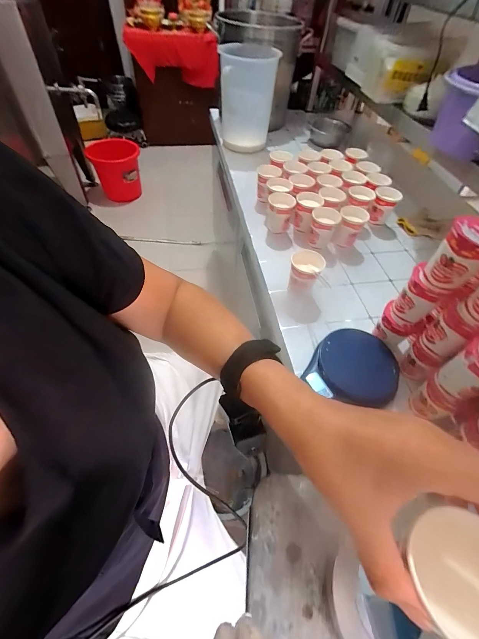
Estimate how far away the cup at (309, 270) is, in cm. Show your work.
Edge pixels: (305, 249), (305, 290)
True span ≈ 8.6 cm
Span in the image = 290 - 249 = 41 px
Focal length ≈ 280 px
Distance from the camera = focal length · true span / span in the image = 280 · 8.6 / 41 = 58.7 cm
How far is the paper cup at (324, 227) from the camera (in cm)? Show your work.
Edge pixels: (324, 206), (324, 249)
True span ≈ 10.4 cm
Span in the image = 249 - 206 = 43 px
Distance from the camera = focal length · true span / span in the image = 280 · 10.4 / 43 = 67.7 cm
